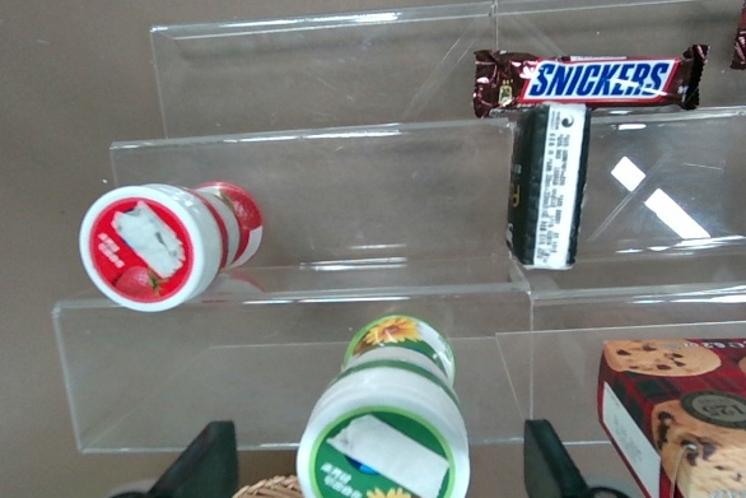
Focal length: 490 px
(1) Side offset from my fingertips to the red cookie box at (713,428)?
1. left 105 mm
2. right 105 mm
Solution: 2
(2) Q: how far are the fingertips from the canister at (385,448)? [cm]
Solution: 0.8 cm
